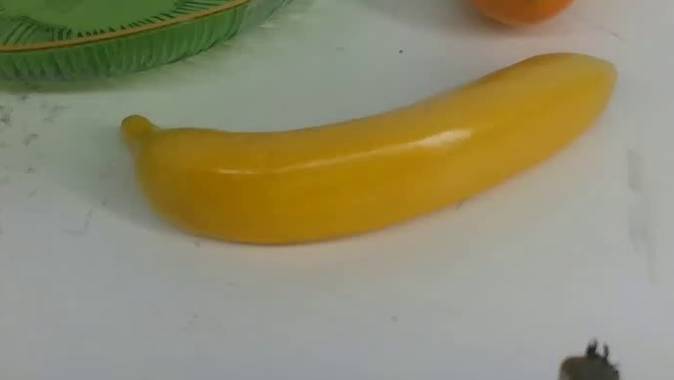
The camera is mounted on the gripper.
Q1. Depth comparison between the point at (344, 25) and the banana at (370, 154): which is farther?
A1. The point at (344, 25).

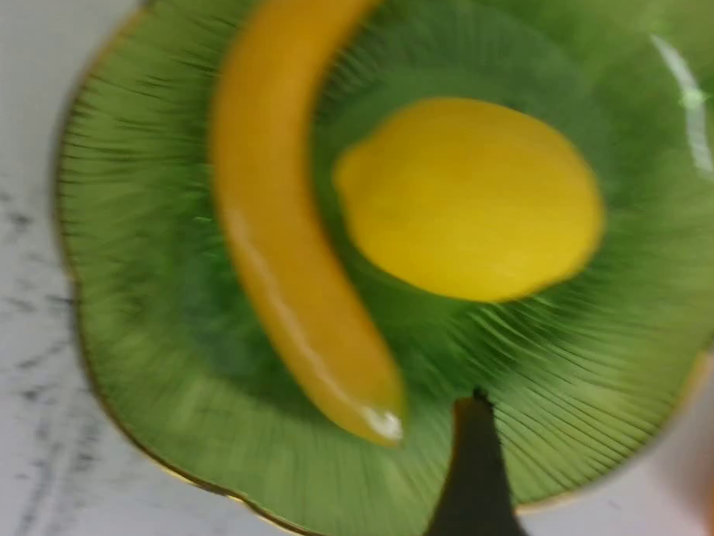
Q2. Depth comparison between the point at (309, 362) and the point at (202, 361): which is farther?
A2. The point at (202, 361).

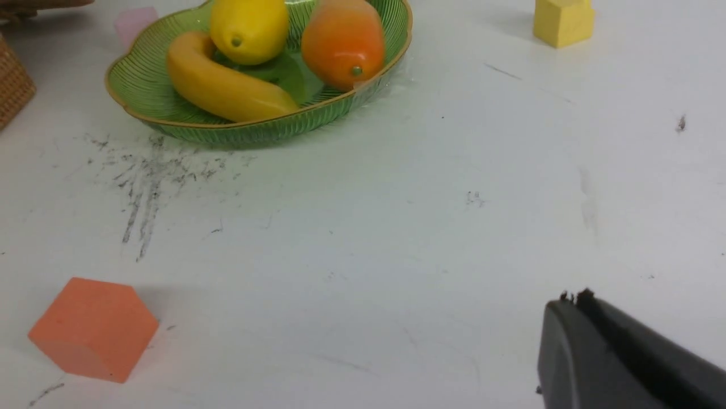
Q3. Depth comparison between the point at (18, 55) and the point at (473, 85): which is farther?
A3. The point at (18, 55).

